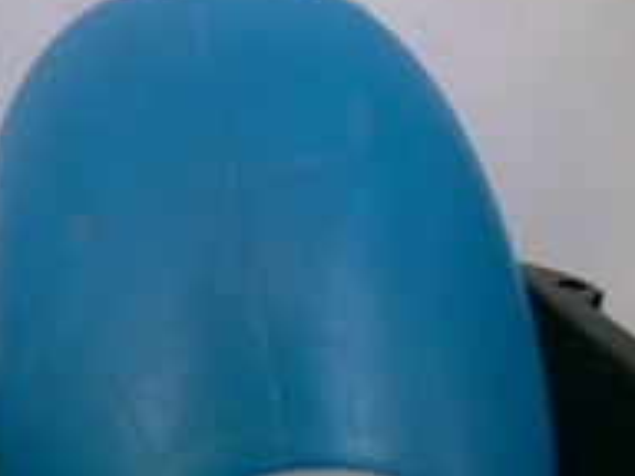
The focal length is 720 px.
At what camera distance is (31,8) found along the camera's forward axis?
0.642 ft

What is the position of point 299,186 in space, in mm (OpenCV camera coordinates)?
(-2, -5, 71)

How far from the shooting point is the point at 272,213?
0.070 m

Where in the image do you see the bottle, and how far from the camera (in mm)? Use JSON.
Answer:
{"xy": [246, 259], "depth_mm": 68}

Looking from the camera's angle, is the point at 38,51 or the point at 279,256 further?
the point at 38,51

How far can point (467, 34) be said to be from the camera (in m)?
0.223

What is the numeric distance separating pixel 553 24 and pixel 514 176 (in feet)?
0.147

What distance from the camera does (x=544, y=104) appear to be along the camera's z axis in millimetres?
233

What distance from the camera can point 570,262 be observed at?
0.808 feet

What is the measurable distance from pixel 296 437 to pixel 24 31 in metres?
0.174

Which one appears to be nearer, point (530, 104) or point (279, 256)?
point (279, 256)

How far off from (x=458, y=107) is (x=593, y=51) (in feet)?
0.140

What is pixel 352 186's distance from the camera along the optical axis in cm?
7.2

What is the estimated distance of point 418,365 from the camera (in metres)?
0.068

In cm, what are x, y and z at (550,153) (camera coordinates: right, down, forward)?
(7.0, -2.5, 23.6)

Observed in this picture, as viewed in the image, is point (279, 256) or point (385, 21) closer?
point (279, 256)

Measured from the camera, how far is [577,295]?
0.335 ft
